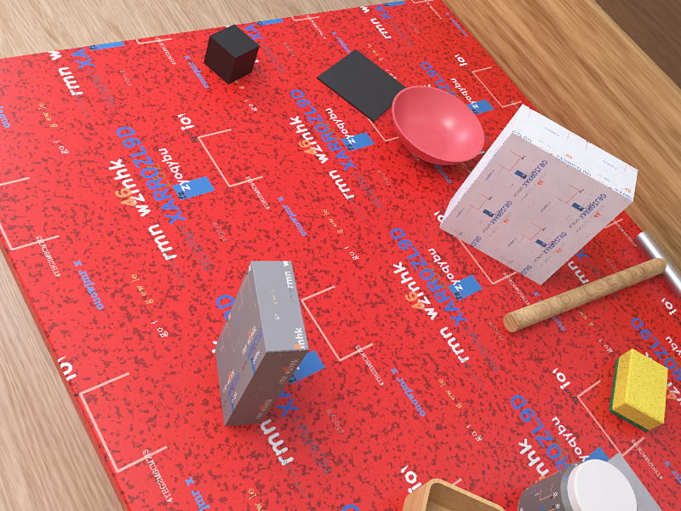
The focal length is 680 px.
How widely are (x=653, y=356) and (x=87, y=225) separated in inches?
29.85

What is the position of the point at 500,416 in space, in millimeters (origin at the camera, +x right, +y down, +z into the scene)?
(190, 191, 801)

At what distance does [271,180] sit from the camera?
0.88m

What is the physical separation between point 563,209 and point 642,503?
35.9cm

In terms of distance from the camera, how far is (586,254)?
39.64 inches

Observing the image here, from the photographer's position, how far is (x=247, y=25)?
40.76 inches

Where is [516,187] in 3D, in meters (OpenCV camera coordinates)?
(0.217, -0.084, 0.838)

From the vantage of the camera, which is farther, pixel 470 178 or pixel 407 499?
pixel 470 178

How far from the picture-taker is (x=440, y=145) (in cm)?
102.6

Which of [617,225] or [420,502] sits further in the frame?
[617,225]

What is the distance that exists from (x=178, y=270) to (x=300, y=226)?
169mm

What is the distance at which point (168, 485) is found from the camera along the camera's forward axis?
63.7 cm

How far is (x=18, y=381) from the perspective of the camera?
1242 millimetres

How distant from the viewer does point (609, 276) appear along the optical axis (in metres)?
0.96

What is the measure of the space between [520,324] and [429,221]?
18.8cm

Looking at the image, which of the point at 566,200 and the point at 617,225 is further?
the point at 617,225

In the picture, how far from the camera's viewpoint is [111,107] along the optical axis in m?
0.86
